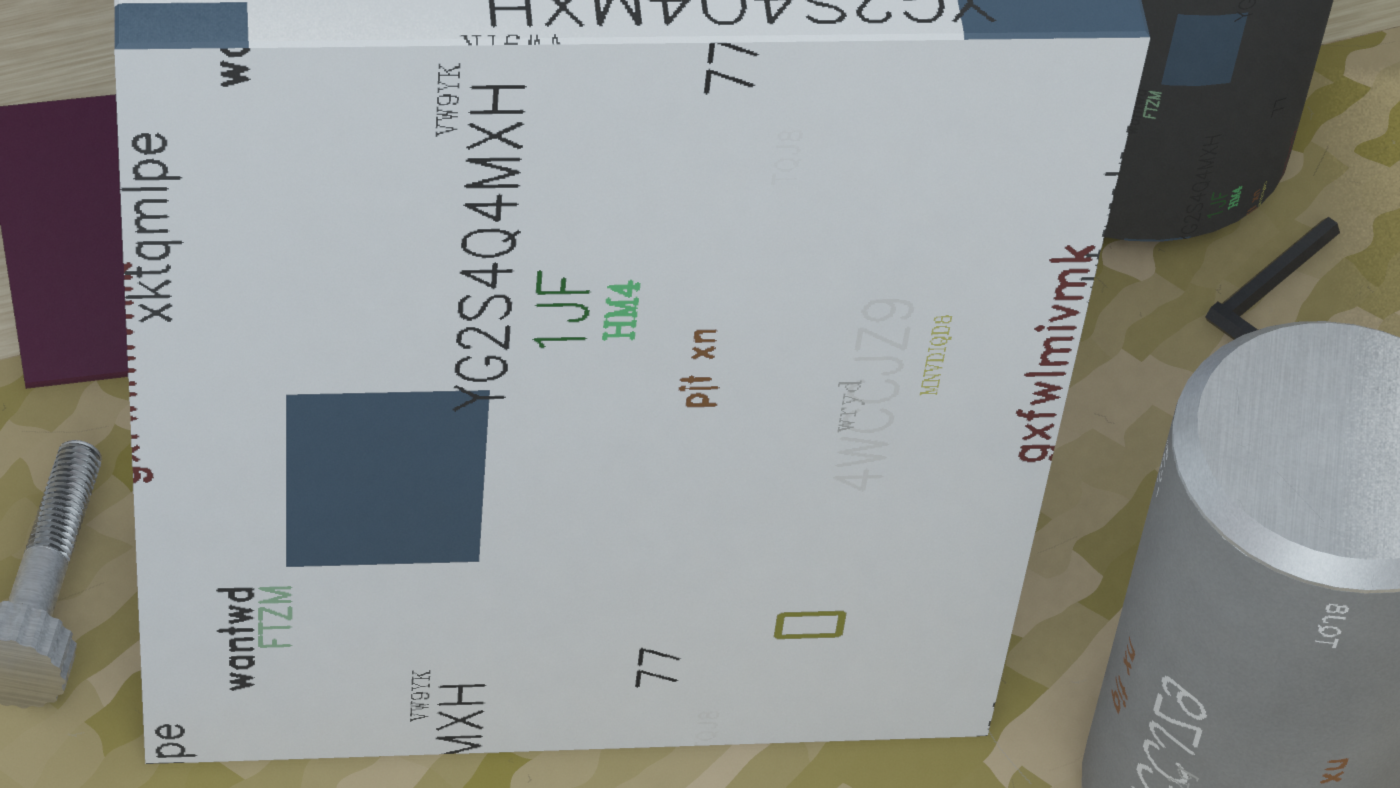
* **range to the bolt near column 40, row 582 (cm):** 85
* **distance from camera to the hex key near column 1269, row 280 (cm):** 95
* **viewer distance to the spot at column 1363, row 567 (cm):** 74
